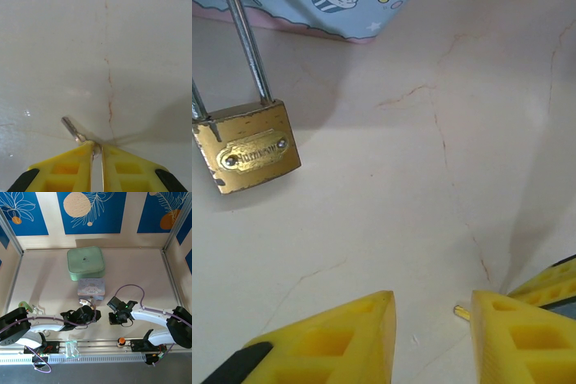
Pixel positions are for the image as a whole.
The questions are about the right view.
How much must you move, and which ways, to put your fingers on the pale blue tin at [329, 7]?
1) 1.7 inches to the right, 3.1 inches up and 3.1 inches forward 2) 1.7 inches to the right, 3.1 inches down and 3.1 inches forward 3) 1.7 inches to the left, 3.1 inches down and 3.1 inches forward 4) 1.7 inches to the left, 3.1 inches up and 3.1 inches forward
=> 4) 1.7 inches to the left, 3.1 inches up and 3.1 inches forward
